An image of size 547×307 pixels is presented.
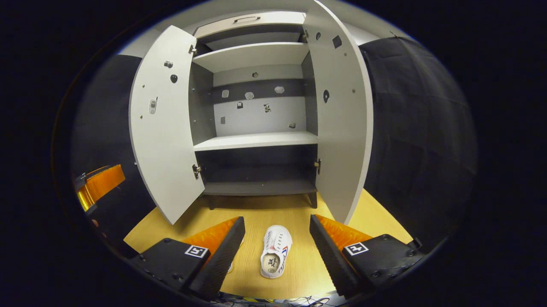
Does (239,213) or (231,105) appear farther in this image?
(231,105)

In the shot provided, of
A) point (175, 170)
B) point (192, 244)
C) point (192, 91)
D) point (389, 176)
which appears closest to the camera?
point (192, 244)

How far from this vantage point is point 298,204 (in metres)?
0.581

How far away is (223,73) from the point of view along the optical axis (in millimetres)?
588

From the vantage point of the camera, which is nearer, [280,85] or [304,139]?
[304,139]

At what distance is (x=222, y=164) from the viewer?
2.515 ft

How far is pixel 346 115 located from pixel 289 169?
47.0 centimetres

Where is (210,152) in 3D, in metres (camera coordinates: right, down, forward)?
(-0.313, -0.027, 0.622)

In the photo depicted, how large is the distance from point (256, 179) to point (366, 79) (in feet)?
1.835

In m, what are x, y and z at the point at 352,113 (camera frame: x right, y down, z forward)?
(0.153, -0.096, 0.221)

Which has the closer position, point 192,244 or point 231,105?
point 192,244

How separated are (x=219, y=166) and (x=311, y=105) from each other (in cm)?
59.6

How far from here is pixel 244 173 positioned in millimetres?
652

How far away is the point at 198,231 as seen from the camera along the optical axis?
39.6cm

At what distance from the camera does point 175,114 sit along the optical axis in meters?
0.338

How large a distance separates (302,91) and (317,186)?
0.541 meters

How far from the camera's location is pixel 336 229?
0.324 feet

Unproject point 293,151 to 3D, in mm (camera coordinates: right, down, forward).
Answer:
(111, -35, 747)

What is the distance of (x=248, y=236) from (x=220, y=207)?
237 millimetres

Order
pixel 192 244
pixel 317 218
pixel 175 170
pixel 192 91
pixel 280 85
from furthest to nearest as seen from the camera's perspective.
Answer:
pixel 280 85 > pixel 192 91 > pixel 175 170 > pixel 317 218 > pixel 192 244

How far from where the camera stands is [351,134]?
0.237 meters

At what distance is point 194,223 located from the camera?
43.7 centimetres

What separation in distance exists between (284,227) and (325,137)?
388mm
